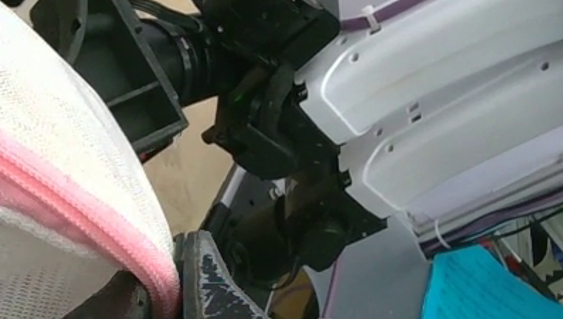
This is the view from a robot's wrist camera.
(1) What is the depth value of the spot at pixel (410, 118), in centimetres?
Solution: 40.6 centimetres
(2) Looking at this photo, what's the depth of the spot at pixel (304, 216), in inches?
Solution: 18.3 inches
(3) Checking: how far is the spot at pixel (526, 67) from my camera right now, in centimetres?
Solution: 36.8 centimetres
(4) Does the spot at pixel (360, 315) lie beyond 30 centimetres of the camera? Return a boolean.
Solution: True
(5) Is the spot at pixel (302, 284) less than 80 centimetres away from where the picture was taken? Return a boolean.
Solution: True
